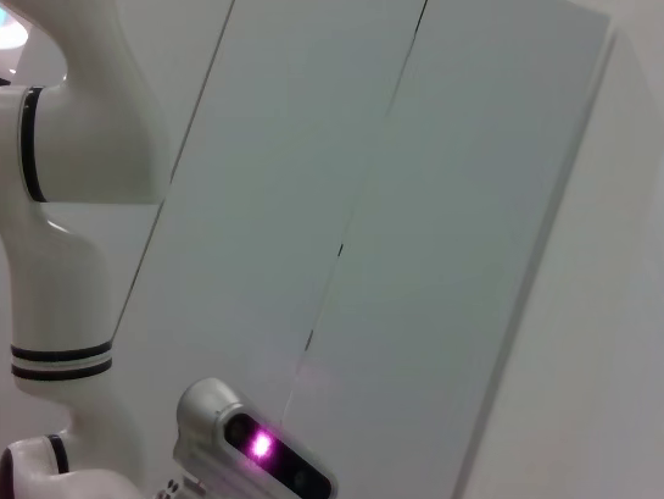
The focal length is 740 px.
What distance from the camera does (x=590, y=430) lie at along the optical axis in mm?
992

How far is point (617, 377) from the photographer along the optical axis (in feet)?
3.155

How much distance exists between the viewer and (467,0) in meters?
1.476

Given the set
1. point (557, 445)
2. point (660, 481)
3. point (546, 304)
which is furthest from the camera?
point (546, 304)

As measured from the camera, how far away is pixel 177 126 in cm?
146.6

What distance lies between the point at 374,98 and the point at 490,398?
62.9cm

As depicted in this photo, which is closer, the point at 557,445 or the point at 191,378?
the point at 557,445

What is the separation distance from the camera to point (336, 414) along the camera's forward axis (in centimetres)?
142.4

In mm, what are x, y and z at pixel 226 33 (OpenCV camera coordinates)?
(-209, -427, 1475)

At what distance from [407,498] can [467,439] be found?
16.0 centimetres

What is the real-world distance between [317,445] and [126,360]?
1.334 feet

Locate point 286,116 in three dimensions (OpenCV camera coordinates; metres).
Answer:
(-0.089, -0.263, 1.463)

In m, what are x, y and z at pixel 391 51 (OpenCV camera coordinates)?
(0.119, -0.392, 1.469)

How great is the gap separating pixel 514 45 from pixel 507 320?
0.544 metres

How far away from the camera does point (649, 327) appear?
0.923 metres

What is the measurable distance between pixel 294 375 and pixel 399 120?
21.33 inches

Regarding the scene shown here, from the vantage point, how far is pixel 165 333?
1.439 meters

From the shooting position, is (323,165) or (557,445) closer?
(557,445)

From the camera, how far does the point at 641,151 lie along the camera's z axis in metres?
1.166

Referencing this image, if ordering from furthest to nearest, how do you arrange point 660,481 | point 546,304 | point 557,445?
point 546,304, point 557,445, point 660,481

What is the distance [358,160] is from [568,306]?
0.494m

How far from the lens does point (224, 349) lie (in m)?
1.434
